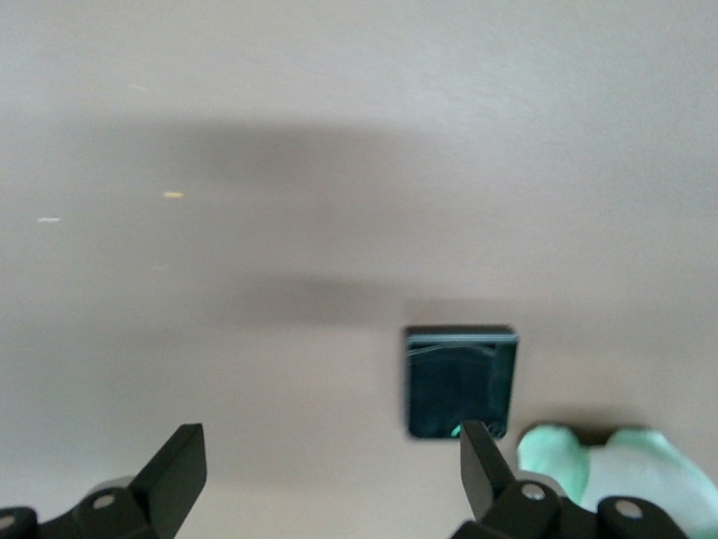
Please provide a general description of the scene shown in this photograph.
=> A pale, slightly glossy surface fills most of the view, marked by soft shadows and a few small reflections. A dark, shiny, squarish object lies on it, with a soft-looking mint green and white item near the lower right corner. Two black gripper fingers extend in from the bottom edge.
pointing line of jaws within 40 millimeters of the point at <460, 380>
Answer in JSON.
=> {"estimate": false}
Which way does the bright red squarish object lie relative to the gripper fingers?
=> The squarish object is black, not red.
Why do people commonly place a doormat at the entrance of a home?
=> A doormat allows people to wipe dirt and moisture from their shoes before entering.
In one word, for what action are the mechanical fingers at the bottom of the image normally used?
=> Grasping
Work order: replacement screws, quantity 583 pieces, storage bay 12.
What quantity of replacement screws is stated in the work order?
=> The work order states a quantity of 583 pieces.
